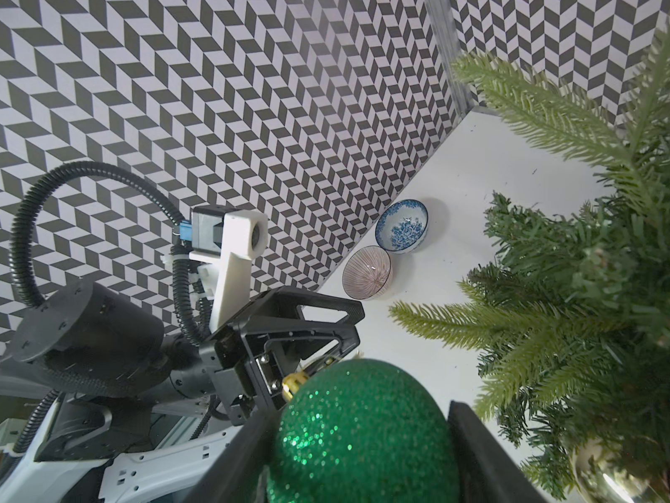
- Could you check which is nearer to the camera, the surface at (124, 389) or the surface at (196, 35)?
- The surface at (124, 389)
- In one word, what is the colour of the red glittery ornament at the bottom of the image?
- Green
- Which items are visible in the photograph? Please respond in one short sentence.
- Visible are a green glittery ornament, an evergreen tree, two bowls, a black robotic arm and shiny gold-toned ornaments.
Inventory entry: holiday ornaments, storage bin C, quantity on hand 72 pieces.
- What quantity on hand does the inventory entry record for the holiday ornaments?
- 72 pieces
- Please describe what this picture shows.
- A gripper holds a glittery green ornament beside an artificial evergreen tree, with a black robotic arm, two bowls on a white surface and geometric-patterned walls also in view.
